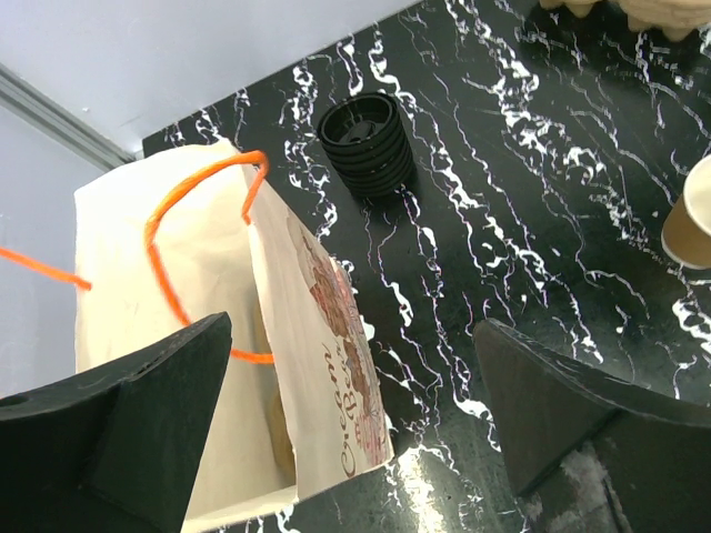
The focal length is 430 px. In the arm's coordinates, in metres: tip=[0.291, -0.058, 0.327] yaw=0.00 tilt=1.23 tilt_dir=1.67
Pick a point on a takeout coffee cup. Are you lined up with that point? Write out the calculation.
Takeout coffee cup: pixel (687, 224)
Going straight down, the gripper lands at: (439, 393)
Offset right in the image ≈ 0.218 m
Offset up in the image ≈ 0.126 m
Image right, in the arm's axes = (cos(yaw), sin(yaw)) = (cos(0.00), sin(0.00)) = (1.000, 0.000)
Image up, in the arm's axes = (-sin(yaw), cos(yaw)) = (0.000, 1.000)
Move = offset right × image right + offset up × image up = 0.218 × (1.000, 0.000) + 0.126 × (0.000, 1.000) = (0.218, 0.126) m
Target = tip + move = (0.291, -0.058) + (0.218, 0.126) = (0.509, 0.068) m
Distance to move = √(0.218² + 0.126²) = 0.252 m
Lined up (within 0.02 m)? 0.252 ≥ 0.02, so no
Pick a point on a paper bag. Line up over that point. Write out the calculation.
Paper bag: pixel (262, 271)
Going straight down, the gripper lands at: (439, 393)
Offset right in the image ≈ -0.060 m
Offset up in the image ≈ 0.041 m
Image right, in the arm's axes = (cos(yaw), sin(yaw)) = (cos(0.00), sin(0.00)) = (1.000, 0.000)
Image up, in the arm's axes = (-sin(yaw), cos(yaw)) = (0.000, 1.000)
Move = offset right × image right + offset up × image up = -0.060 × (1.000, 0.000) + 0.041 × (0.000, 1.000) = (-0.060, 0.041) m
Target = tip + move = (0.291, -0.058) + (-0.060, 0.041) = (0.231, -0.017) m
Distance to move = √((-0.060)² + 0.041²) = 0.073 m
Lined up before the move (within 0.02 m)? 0.073 ≥ 0.02, so no
